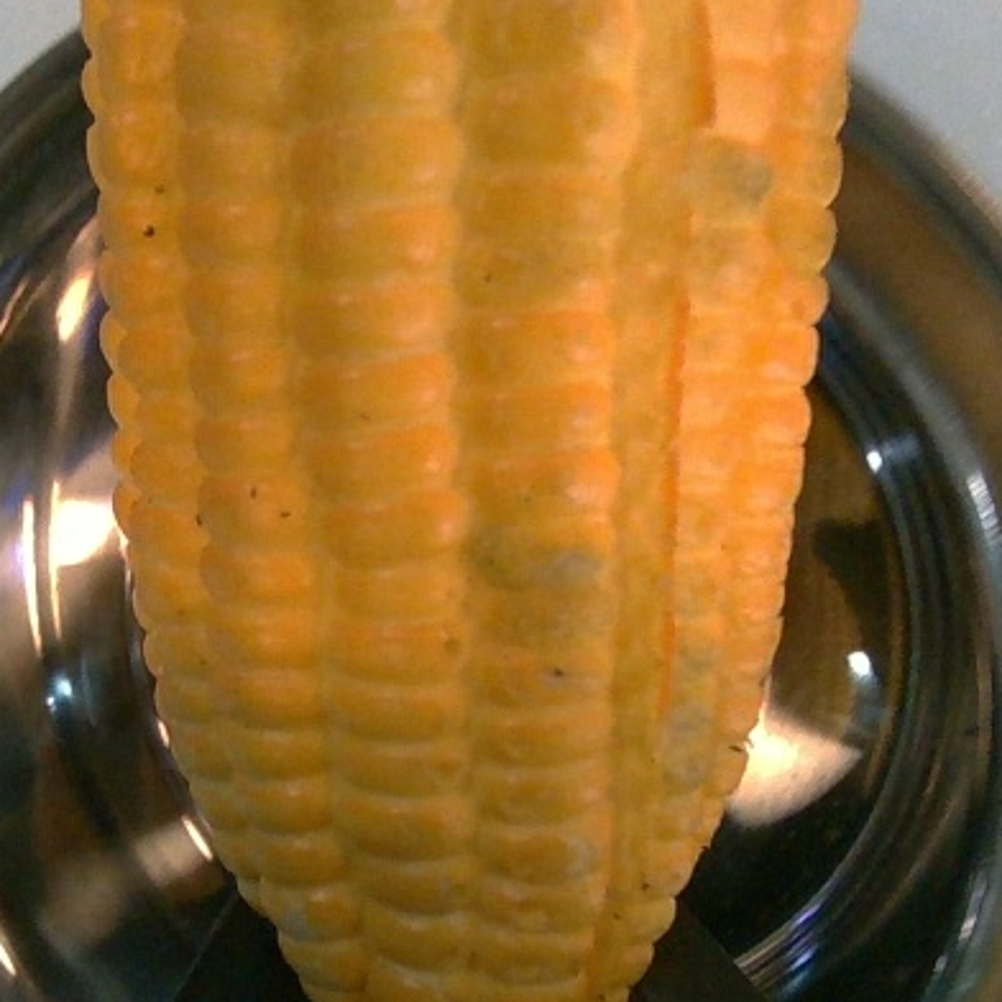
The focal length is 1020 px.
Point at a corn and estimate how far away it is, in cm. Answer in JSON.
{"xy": [469, 231], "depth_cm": 5.7}
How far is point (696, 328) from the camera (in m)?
0.061
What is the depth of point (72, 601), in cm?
24.0
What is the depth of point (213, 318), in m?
0.062
